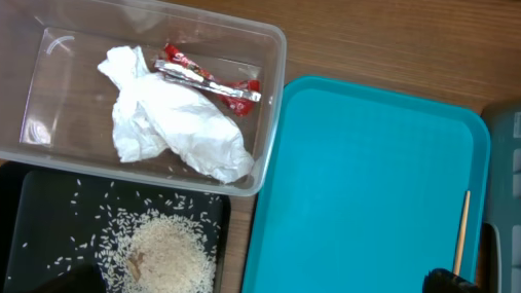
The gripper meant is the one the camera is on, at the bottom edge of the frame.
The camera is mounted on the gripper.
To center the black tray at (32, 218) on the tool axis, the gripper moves 11.3 inches to the left and 6.6 inches down.
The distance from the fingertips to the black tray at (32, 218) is 16.7 inches.
